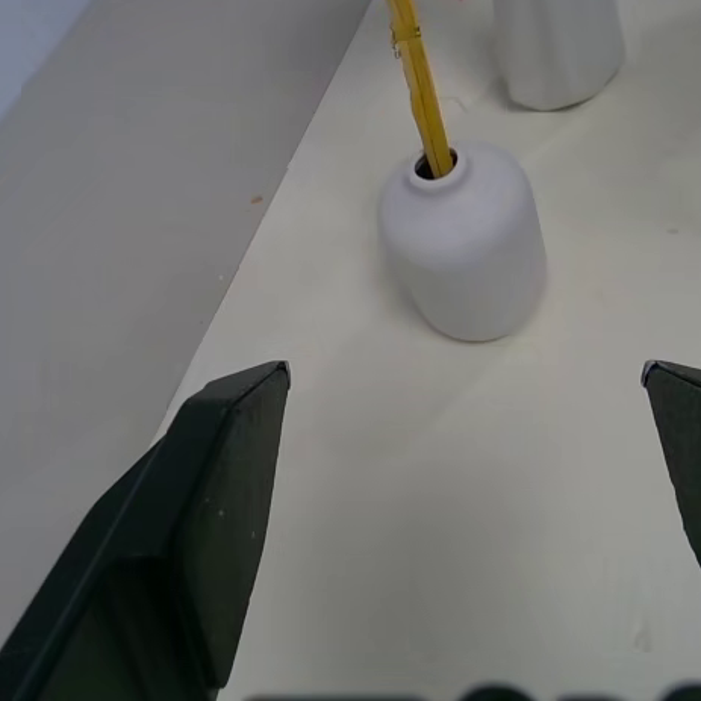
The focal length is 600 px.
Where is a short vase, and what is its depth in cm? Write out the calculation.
Position in the image: (464, 241)
Opposite edges: (385, 260), (539, 229)
Apparent size = √((539 - 385)² + (260 - 229)²) = 157 px
Actual size ≈ 7.0 cm
Depth = focal length × actual size / apparent size = 600 × 7.0 / 157 = 26.8 cm
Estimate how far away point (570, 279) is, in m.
0.305
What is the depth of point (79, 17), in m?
0.652
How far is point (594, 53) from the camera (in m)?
0.340
